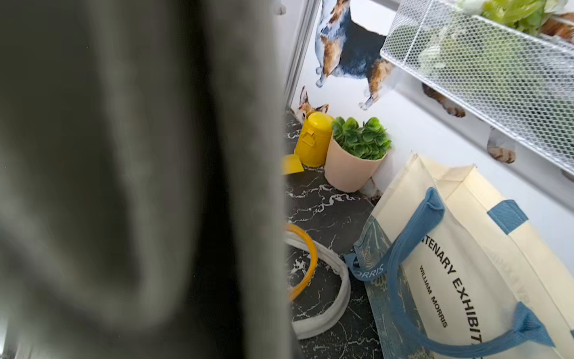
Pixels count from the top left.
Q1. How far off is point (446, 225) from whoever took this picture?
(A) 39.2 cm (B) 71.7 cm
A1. A

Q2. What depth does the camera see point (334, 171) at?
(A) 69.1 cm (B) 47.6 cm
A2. A

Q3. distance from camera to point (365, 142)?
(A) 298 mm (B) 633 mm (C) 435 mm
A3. B

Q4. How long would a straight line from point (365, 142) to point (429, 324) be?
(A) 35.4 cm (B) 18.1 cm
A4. A

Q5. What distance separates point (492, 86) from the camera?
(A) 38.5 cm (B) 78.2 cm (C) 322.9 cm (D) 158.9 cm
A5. A

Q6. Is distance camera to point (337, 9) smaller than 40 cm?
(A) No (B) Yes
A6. A

